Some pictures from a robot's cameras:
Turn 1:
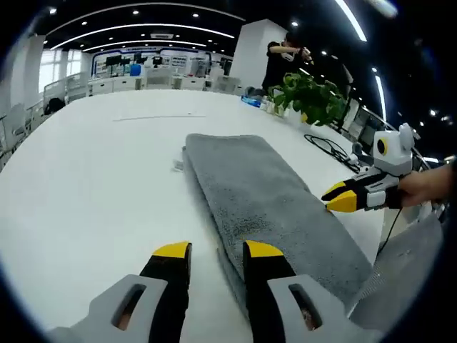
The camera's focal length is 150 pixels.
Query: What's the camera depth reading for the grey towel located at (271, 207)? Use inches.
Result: Approx. 6.7 in
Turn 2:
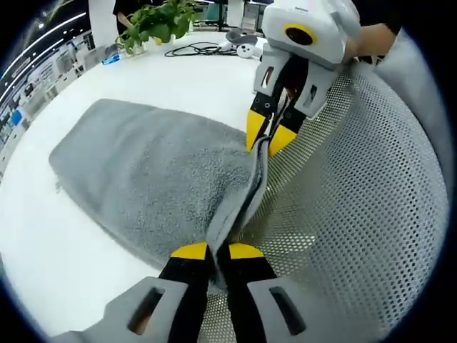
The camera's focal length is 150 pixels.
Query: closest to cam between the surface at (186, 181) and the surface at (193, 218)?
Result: The surface at (193, 218)
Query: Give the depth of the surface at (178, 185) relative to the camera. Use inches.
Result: Approx. 5.7 in
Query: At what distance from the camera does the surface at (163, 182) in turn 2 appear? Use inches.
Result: Approx. 5.7 in
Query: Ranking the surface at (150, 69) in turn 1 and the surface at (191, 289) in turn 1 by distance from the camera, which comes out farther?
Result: The surface at (150, 69) in turn 1
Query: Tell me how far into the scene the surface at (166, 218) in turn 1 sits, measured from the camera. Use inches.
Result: Approx. 6.0 in
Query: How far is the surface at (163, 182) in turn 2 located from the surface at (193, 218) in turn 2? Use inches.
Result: Approx. 2.0 in
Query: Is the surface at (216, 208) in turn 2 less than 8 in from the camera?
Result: Yep
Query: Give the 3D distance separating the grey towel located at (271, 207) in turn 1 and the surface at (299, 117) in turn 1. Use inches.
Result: Approx. 24.8 in
